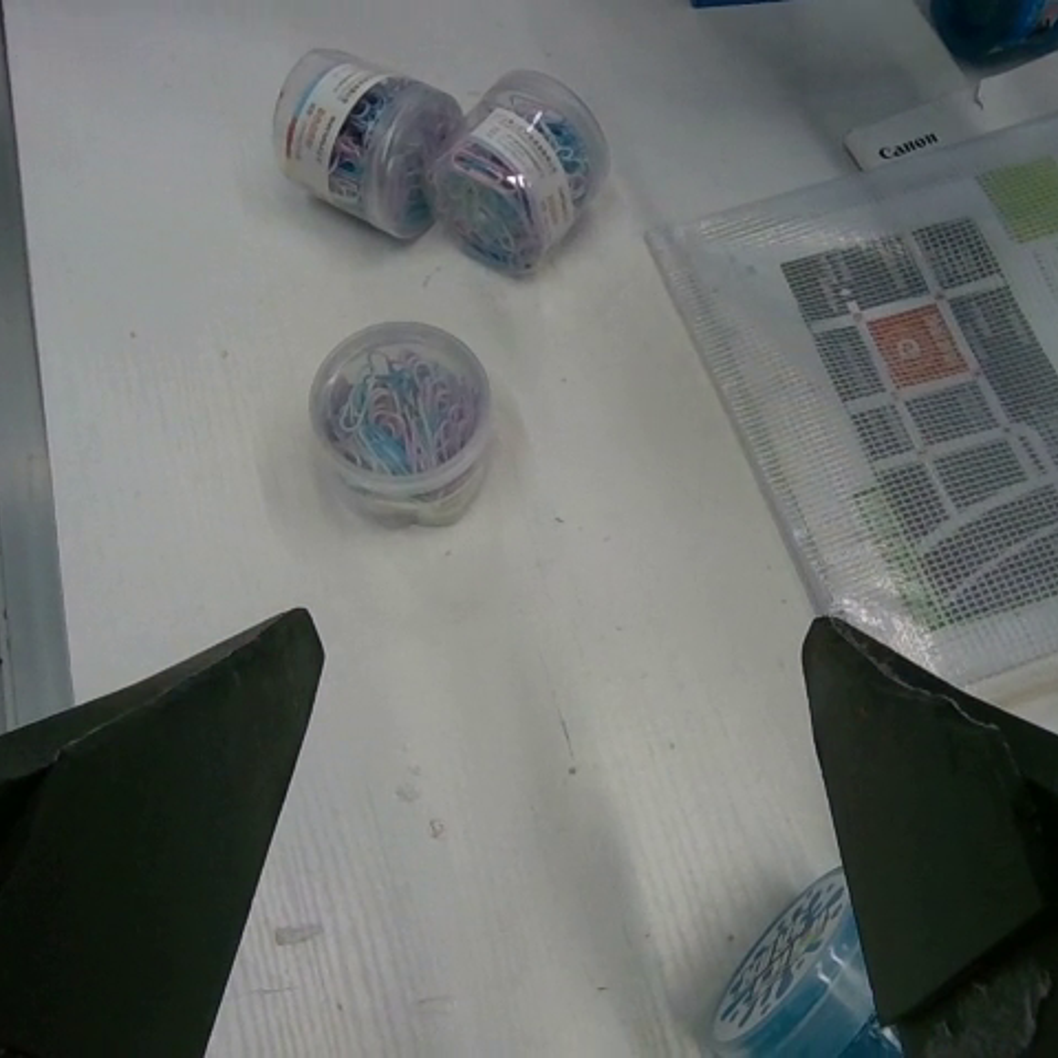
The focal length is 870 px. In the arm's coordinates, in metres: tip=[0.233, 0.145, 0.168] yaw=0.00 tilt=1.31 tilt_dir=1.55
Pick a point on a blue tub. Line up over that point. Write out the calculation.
Blue tub: pixel (790, 997)
Going straight down, the gripper lands at: (533, 778)
Offset right in the picture: about 0.065 m
Offset up in the picture: about -0.062 m
Picture right, in the arm's axes = (cos(yaw), sin(yaw)) = (cos(0.00), sin(0.00)) = (1.000, 0.000)
Picture up, in the arm's axes = (-sin(yaw), cos(yaw)) = (0.000, 1.000)
Move = offset right * picture right + offset up * picture up = 0.065 * (1.000, 0.000) + (-0.062) * (0.000, 1.000) = (0.065, -0.062) m
Goal = tip + move = (0.233, 0.145) + (0.065, -0.062) = (0.298, 0.083) m
Length of the move = sqrt(0.065^2 + (-0.062)^2) = 0.090 m
Lined up before moving (within 0.02 m)? 0.090 >= 0.02, so no
